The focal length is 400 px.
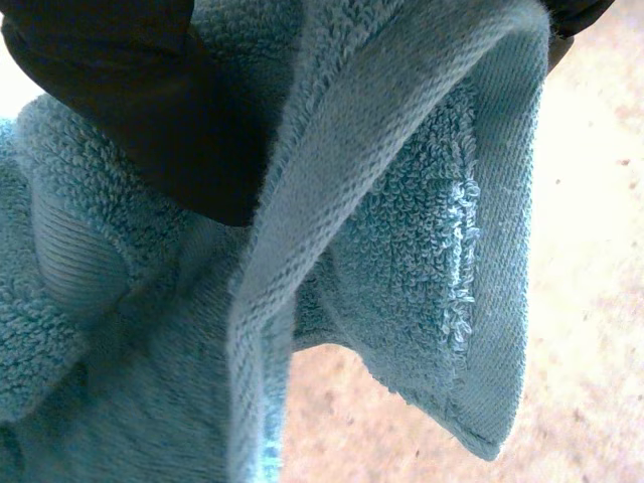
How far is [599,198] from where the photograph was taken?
0.681m

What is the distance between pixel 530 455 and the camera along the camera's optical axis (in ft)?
1.798

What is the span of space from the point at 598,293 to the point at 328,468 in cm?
49.7

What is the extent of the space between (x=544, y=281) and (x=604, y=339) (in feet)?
0.383

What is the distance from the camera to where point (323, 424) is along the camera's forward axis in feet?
1.878

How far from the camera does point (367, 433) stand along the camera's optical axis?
56.6 cm

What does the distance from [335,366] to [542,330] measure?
0.326 m

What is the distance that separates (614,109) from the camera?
29.12 inches

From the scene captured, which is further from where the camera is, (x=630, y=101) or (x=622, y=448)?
(x=630, y=101)

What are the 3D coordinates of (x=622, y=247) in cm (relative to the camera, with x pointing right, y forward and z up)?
(50.3, 64.9, -1.5)

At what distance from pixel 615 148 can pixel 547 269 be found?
10.90 inches

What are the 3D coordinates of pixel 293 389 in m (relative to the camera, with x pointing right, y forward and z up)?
(-0.038, 0.594, -0.228)

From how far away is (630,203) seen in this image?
67.4cm

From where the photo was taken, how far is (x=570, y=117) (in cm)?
74.2

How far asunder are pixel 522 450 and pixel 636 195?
0.472m

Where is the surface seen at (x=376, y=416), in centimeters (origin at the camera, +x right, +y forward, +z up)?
(8.5, 57.4, -25.9)

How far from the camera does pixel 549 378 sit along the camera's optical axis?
1.914 ft

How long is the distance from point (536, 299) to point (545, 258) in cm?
7.4

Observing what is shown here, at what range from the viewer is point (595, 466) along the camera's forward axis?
54.0 cm

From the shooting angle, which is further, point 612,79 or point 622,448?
point 612,79

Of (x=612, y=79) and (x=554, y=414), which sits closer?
(x=554, y=414)
